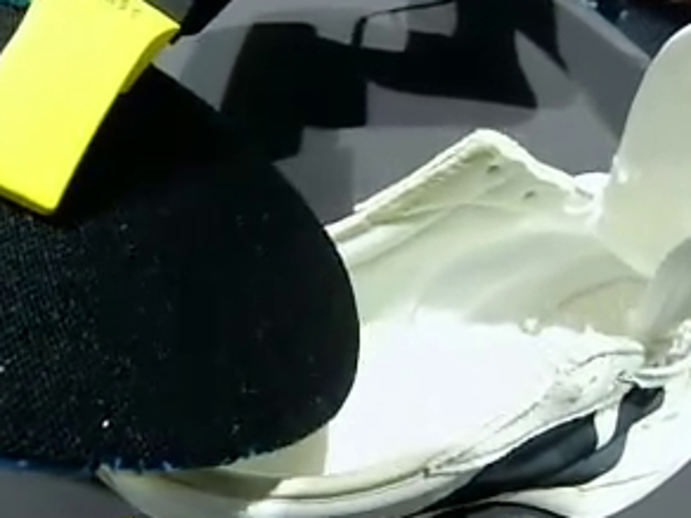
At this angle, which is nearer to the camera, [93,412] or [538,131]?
[93,412]

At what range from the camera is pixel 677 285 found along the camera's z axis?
8.9cm

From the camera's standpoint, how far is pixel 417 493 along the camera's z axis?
105 mm

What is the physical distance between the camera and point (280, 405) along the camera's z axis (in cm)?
8.5

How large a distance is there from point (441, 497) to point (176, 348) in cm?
8.2

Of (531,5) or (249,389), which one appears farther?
(531,5)

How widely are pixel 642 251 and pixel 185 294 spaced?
0.433ft

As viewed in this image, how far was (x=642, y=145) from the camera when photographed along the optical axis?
0.114 metres

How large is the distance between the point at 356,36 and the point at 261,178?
0.344m

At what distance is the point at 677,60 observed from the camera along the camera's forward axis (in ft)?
0.301

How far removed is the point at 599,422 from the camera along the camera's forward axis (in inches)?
5.02

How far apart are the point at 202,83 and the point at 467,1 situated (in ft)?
0.948

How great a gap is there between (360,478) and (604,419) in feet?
0.256

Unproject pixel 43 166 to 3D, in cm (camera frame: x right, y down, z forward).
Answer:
(-4.5, -1.6, 6.5)

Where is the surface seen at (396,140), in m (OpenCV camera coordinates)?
(0.031, -0.075, 0.310)

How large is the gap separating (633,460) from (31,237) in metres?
0.187

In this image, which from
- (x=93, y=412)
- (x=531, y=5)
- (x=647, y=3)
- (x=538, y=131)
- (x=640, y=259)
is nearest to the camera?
(x=93, y=412)

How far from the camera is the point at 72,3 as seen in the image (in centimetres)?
6.6

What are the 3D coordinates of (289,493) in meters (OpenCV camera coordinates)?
(-0.013, 0.052, 0.103)

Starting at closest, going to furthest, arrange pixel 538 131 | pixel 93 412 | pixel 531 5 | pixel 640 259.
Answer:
pixel 93 412 < pixel 640 259 < pixel 538 131 < pixel 531 5

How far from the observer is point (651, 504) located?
0.560 ft

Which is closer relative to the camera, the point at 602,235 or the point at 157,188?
the point at 157,188

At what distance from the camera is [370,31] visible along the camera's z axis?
1.336ft
